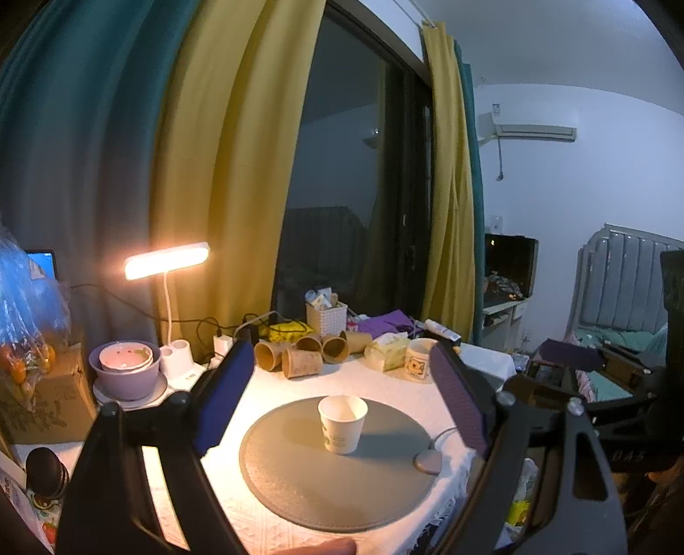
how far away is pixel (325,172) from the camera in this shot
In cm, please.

Estimated at 100.5 cm.

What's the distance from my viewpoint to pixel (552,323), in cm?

Roughly 172.1 cm.

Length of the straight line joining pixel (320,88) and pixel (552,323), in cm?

It comes to 235.9 cm.

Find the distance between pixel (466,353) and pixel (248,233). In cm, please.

~68.8 cm

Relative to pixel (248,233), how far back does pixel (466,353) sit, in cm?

10.0 cm, approximately.

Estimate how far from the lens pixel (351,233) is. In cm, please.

121.7 cm.

